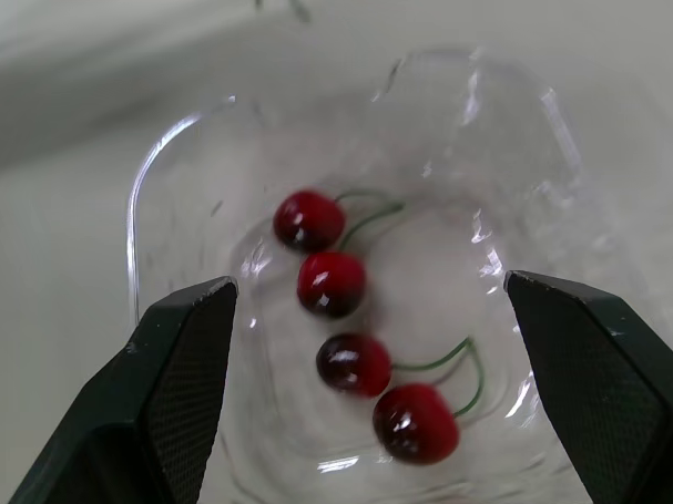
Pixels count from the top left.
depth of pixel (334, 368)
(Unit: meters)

Approx. 0.171 m.

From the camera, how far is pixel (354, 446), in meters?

Approx. 0.180 m.

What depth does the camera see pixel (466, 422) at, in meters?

Approx. 0.180 m.

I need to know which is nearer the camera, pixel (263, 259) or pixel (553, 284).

Pixel (553, 284).

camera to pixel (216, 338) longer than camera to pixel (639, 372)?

Yep.

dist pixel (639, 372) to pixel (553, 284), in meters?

Approx. 0.029 m.

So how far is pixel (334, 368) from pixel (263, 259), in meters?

Approx. 0.067 m.

